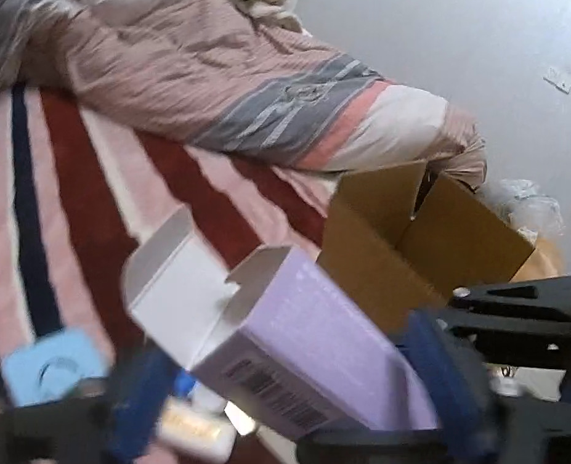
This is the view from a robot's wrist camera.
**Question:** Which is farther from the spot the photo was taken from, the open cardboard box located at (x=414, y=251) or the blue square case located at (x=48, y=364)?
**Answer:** open cardboard box

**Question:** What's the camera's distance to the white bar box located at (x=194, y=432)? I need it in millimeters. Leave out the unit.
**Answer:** 250

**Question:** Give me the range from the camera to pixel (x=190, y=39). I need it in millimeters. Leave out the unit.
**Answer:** 691

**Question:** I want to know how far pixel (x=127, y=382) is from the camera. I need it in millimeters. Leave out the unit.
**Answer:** 80

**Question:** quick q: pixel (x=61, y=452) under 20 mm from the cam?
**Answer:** No

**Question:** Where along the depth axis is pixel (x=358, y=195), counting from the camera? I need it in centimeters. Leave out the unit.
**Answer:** 31.6

